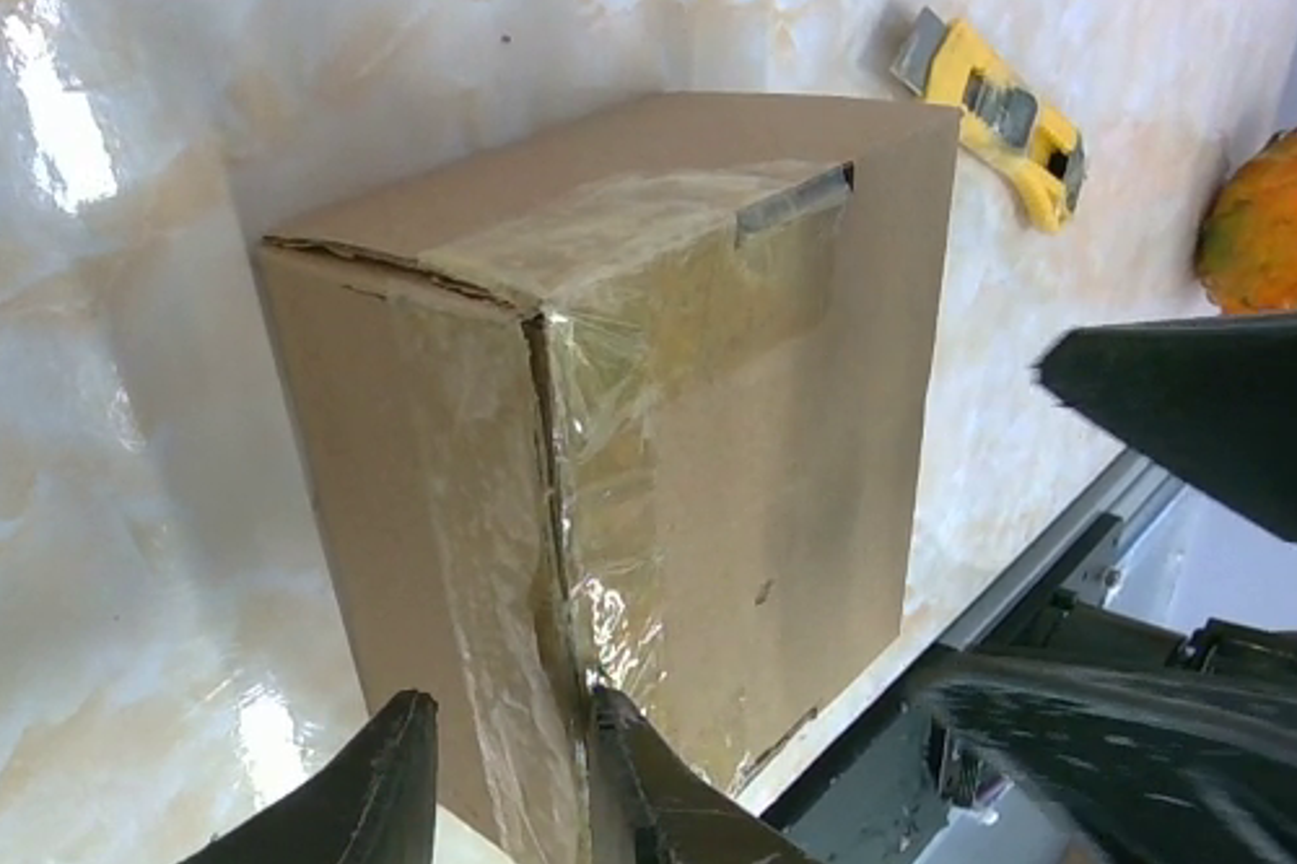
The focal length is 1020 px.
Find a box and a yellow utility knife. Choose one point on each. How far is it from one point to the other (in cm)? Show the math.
Box: pixel (608, 361), depth ≈ 12.6 cm
Yellow utility knife: pixel (1023, 136), depth ≈ 29.9 cm
Gap across the image ≈ 17.7 cm
Depth gap = 29.9 − 12.6 = 17.3 cm
Distance = √(gap across the image² + depth gap²) = √(17.7² + 17.3²) = 24.8 cm
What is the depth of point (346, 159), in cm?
15.8
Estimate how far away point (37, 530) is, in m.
0.14
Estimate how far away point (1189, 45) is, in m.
0.41
